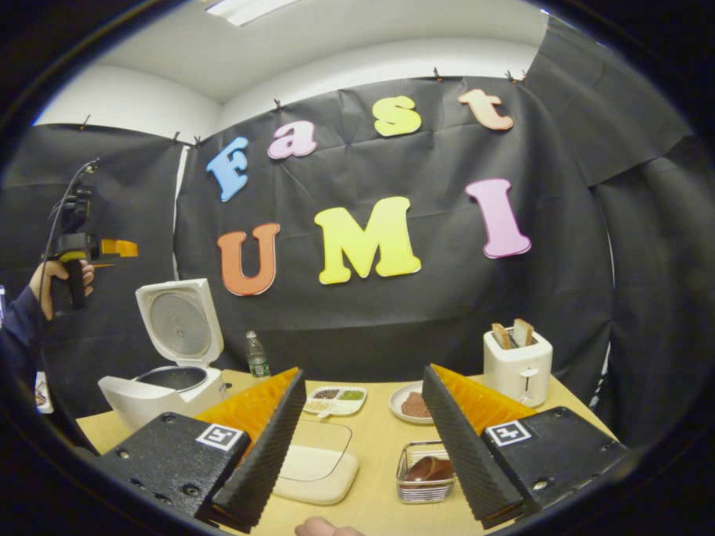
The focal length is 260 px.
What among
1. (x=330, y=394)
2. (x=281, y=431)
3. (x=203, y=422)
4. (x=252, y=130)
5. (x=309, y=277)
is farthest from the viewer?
(x=252, y=130)

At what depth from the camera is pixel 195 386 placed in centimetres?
37.9

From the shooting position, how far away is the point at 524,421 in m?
0.064

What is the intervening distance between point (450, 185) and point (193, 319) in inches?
34.97

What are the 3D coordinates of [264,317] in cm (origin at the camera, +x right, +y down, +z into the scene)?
(-35.5, 21.3, 90.5)

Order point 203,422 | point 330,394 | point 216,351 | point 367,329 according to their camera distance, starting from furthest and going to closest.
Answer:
point 367,329, point 330,394, point 216,351, point 203,422

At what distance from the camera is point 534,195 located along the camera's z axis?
2.273 ft

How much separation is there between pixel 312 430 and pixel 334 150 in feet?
3.415

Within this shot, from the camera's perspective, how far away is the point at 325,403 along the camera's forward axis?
1.809 feet

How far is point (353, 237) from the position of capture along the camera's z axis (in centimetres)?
85.8

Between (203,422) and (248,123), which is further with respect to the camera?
(248,123)

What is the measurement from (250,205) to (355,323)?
0.692 m

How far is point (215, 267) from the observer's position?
97.8cm

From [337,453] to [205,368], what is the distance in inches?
15.70

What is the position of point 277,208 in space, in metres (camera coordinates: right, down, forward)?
(-0.314, -0.268, 0.942)

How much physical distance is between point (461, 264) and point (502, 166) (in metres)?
0.443

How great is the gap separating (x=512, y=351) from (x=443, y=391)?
0.393 meters

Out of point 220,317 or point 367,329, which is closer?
point 367,329

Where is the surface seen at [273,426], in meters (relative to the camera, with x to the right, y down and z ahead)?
(-0.036, 0.076, 0.084)

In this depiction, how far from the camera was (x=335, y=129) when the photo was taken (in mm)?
914

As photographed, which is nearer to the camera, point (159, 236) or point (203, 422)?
point (203, 422)

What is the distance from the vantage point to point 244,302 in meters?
0.931

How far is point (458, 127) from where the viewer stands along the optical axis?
782 mm
